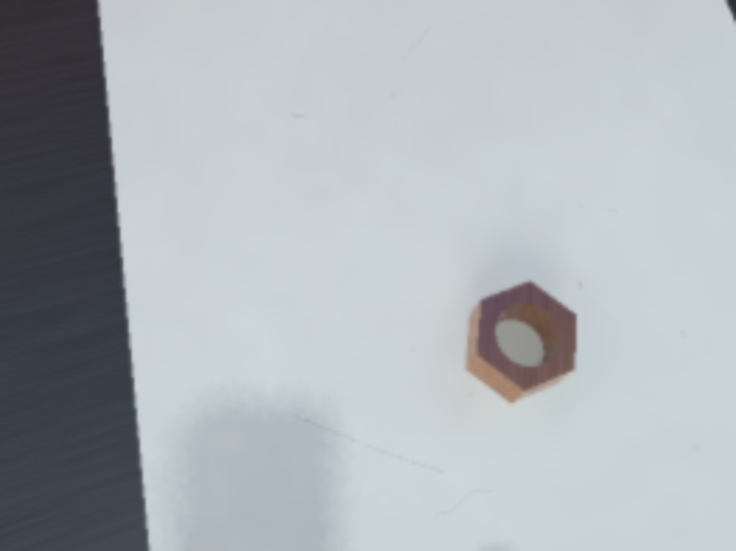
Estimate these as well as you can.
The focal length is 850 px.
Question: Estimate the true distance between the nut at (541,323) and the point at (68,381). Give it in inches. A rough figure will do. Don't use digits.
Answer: Six inches

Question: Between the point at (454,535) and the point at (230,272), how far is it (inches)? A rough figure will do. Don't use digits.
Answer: Four inches

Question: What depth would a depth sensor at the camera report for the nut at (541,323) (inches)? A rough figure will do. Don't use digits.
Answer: Eleven inches

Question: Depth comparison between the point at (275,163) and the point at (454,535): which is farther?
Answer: The point at (275,163)

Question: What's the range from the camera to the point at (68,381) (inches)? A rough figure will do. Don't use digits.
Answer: Ten inches

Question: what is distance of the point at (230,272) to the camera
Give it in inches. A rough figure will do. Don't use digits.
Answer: Eleven inches

